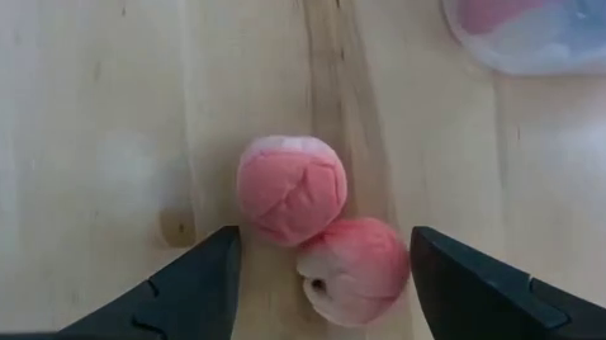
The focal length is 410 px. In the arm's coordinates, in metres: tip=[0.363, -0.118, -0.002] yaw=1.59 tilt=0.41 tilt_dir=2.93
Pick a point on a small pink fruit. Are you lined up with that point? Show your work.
Small pink fruit: at (354, 259)
Spot straight below the gripper: (339, 245)
Error right in the picture: about 0.002 m
Error up in the picture: about -0.001 m
Picture right, in the arm's axes = (cos(yaw), sin(yaw)) = (cos(1.59), sin(1.59)) = (-0.019, 1.000)
Picture up, in the arm's axes = (-sin(yaw), cos(yaw)) = (-1.000, -0.019)
Move = error right * picture right + error up * picture up = 0.002 * (-0.019, 1.000) + (-0.001) * (-1.000, -0.019) = (0.001, 0.002) m
Goal = tip + move = (0.363, -0.118) + (0.001, 0.002) = (0.364, -0.116) m
Length of the move = sqrt(0.001^2 + 0.002^2) = 0.002 m
Lined up (within 0.02 m)? 0.002 < 0.02, so yes
